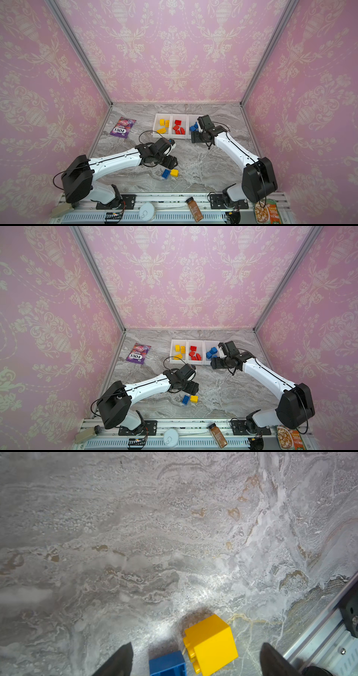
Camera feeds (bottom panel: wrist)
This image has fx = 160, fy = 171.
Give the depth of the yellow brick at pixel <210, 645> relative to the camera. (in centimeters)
14.4 cm
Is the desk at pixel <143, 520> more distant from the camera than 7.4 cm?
yes
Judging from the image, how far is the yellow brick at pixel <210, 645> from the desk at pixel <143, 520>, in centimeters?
12.4 cm
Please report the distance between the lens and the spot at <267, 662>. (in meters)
0.082 m
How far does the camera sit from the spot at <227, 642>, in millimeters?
147 mm
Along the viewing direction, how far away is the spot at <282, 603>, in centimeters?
19.9 cm
